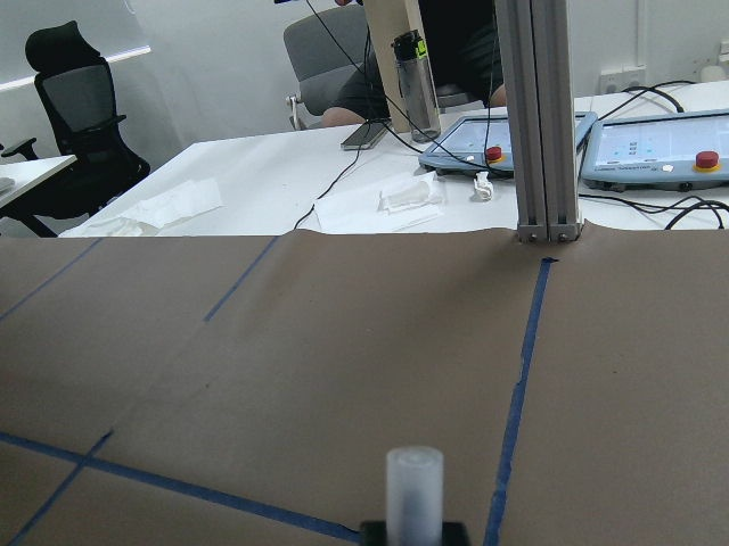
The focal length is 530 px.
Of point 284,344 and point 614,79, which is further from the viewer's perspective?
point 614,79

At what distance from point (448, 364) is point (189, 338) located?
1.087 feet

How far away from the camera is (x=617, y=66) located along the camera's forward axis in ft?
7.25

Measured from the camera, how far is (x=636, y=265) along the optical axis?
545 millimetres

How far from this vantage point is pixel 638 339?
46.7 cm

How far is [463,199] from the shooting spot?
37.55 inches

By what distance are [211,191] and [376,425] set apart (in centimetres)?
97.7

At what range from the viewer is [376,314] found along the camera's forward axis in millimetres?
592

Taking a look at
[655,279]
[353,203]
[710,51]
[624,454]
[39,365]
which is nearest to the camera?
[624,454]

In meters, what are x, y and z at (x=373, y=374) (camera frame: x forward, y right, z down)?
(0.519, 0.007, 0.102)

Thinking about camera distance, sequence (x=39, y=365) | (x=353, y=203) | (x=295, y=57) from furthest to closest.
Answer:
(x=295, y=57), (x=353, y=203), (x=39, y=365)

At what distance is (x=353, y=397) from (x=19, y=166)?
6.945 feet

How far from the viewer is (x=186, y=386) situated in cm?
58.1

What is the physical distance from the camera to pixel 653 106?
3.382 ft

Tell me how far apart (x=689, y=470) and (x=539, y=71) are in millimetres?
359

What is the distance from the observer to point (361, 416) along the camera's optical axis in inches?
18.91

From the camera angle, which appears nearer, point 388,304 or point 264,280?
point 388,304

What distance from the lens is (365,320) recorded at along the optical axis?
59.0 cm

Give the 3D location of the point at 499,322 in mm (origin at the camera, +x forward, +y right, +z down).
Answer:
(530, 135, 52)

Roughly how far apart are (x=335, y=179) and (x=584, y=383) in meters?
0.83

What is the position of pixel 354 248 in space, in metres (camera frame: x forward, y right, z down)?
(0.720, -0.015, -0.031)

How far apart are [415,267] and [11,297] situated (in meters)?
0.70

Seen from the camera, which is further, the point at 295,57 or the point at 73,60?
the point at 73,60
